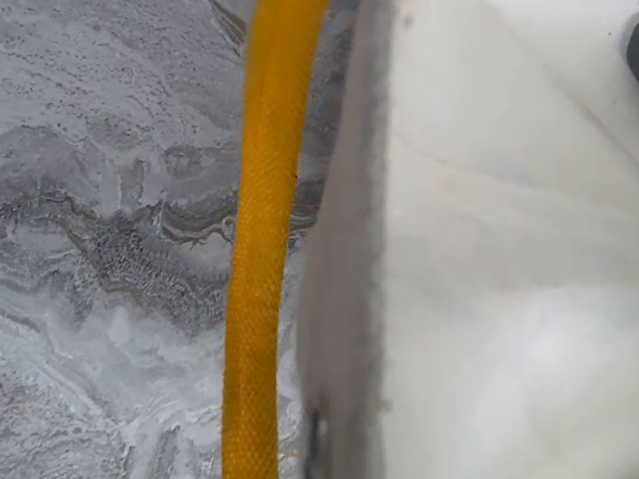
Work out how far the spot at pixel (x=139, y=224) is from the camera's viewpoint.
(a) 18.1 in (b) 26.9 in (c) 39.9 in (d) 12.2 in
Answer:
(d) 12.2 in
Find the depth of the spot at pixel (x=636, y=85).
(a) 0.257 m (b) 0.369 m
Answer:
(a) 0.257 m
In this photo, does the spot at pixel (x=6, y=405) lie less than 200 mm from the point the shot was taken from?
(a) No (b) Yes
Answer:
(a) No
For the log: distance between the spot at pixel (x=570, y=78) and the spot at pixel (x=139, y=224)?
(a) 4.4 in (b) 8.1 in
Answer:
(b) 8.1 in
